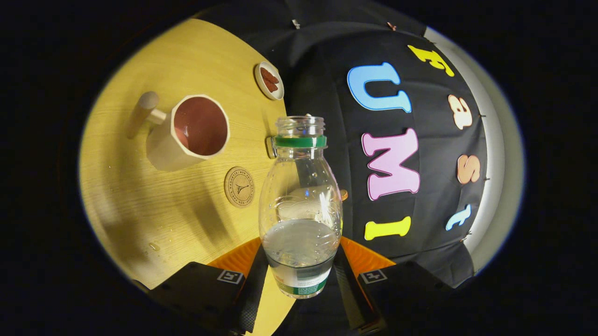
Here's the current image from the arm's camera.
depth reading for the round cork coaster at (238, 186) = 300 mm
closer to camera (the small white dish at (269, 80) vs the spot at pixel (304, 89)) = The small white dish at (269, 80)
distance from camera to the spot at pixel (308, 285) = 99 mm
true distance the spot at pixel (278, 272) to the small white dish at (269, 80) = 725 mm
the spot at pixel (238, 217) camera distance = 277 mm
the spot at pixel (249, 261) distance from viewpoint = 89 mm
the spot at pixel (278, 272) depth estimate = 101 mm
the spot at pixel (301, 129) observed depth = 82 mm
